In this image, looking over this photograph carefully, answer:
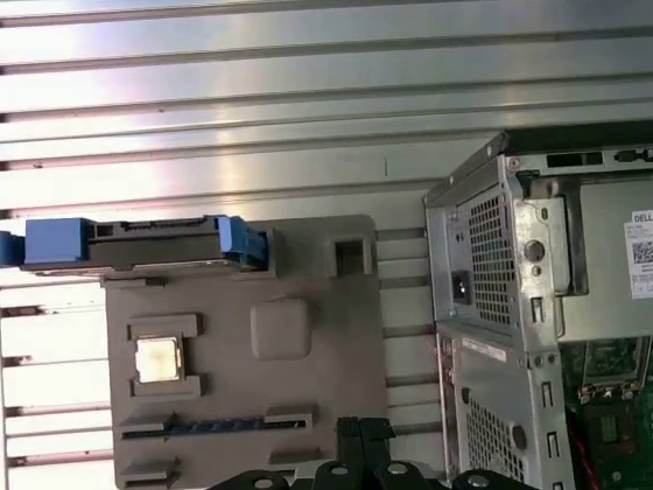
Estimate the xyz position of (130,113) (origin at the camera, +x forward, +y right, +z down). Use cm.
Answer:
(38.8, -16.3, -10.9)

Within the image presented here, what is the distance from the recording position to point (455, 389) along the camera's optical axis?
0.32 m

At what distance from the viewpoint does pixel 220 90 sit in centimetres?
38.8

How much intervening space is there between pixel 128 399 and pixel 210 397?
0.206 feet

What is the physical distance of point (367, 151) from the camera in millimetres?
385

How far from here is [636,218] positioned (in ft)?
0.73

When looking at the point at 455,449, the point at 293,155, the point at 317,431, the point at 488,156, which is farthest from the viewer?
the point at 293,155

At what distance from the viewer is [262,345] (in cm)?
22.9

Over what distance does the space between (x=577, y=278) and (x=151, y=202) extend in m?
0.32

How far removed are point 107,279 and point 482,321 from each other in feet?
0.86

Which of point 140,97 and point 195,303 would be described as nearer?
point 195,303

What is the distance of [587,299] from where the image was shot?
0.22 metres

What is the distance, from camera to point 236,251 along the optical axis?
0.22 metres

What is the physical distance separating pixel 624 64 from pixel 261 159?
1.050 ft

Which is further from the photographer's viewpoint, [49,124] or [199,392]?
[49,124]

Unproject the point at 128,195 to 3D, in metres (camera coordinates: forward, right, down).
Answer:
(0.381, -0.162, -0.041)

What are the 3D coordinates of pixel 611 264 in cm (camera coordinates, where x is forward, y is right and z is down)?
(22.1, 13.8, 0.9)

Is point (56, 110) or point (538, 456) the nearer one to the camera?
point (538, 456)

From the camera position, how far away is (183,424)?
352mm

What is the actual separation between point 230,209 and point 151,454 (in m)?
0.20

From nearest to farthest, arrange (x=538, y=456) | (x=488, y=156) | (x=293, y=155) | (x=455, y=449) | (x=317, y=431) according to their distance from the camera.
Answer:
(x=538, y=456)
(x=488, y=156)
(x=455, y=449)
(x=317, y=431)
(x=293, y=155)

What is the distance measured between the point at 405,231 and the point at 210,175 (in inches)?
6.56

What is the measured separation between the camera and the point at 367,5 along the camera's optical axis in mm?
395
